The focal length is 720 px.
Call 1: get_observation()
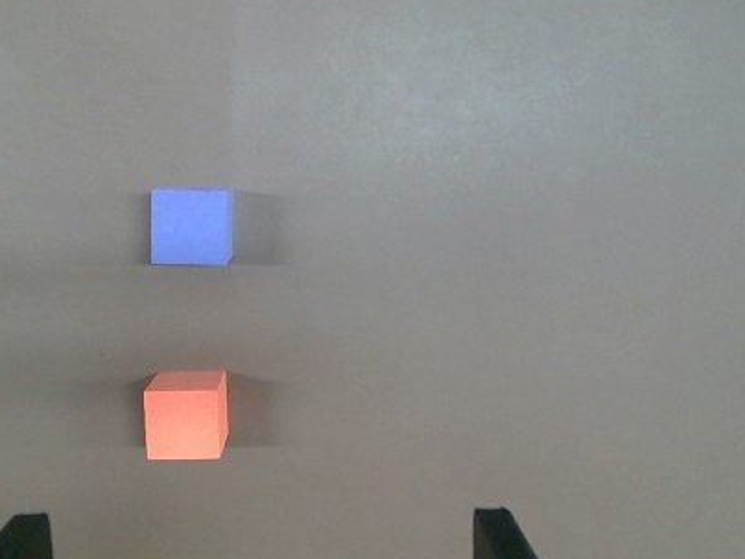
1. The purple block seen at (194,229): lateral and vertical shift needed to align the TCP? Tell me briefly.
Go 3.1 inches left and 1.5 inches up.
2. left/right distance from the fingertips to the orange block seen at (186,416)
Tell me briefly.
Best guess: 3.5 inches left.
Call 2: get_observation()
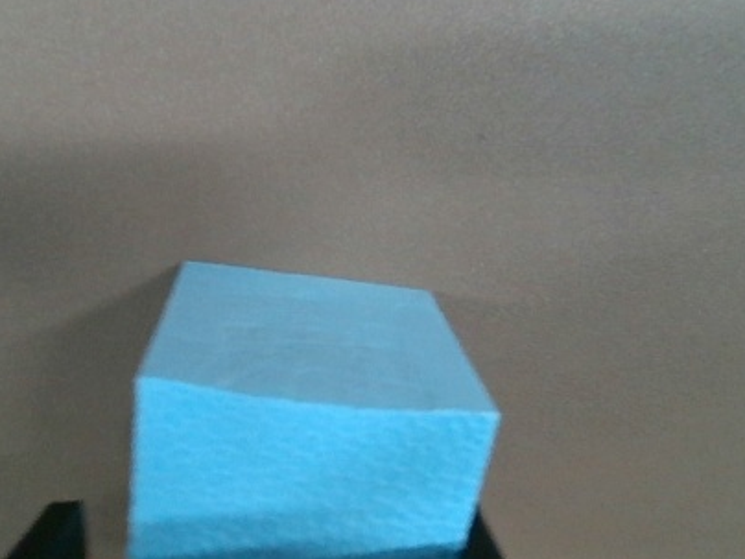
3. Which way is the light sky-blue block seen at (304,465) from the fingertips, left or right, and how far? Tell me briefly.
It's 0.4 inches right.
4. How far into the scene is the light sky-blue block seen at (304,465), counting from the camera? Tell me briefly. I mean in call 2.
4.8 inches or so.
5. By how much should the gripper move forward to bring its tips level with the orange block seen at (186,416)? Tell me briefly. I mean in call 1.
Roughly 16.6 inches ahead of the tips.
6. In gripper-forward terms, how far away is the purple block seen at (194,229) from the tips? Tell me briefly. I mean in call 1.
About 16.2 inches, forward only.
